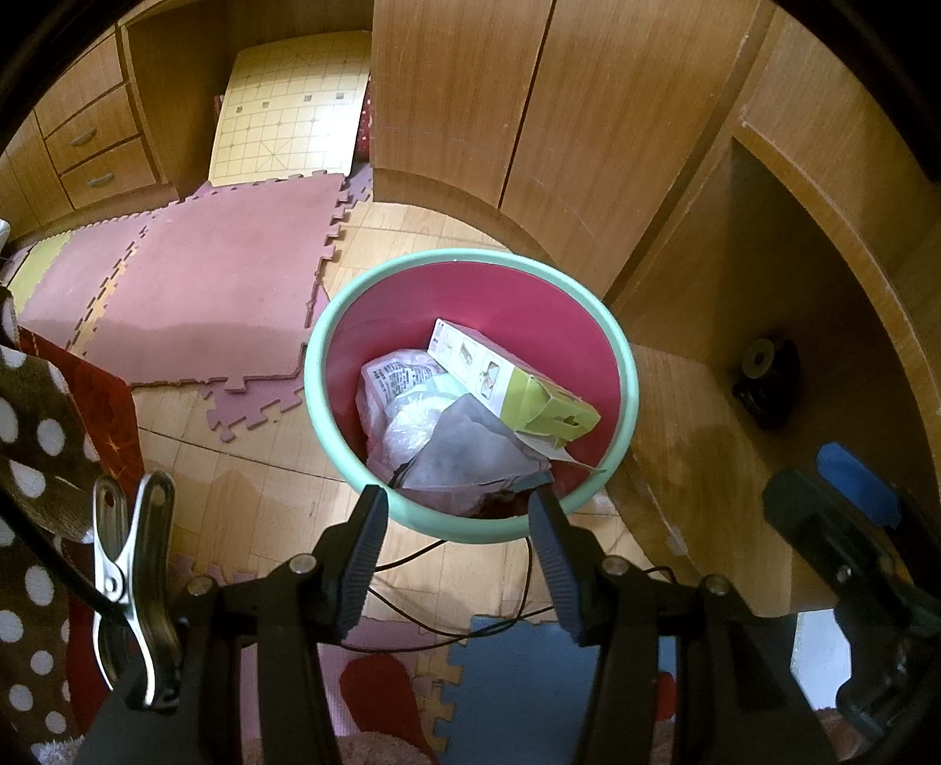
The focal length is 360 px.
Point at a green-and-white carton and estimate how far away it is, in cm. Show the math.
Position in the image: (512, 383)
Edges: (493, 413), (524, 364)
Apparent span = √((524 - 493)² + (413 - 364)²) = 58 px
True span ≈ 4.1 cm
Depth = focal length · true span / apparent span = 360 · 4.1 / 58 = 25.4 cm
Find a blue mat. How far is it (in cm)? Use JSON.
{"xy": [506, 683], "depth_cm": 34.7}
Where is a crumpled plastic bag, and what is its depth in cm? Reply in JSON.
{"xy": [406, 401], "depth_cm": 32.2}
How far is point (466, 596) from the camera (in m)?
0.398
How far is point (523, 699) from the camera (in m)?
0.337
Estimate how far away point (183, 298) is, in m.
0.524
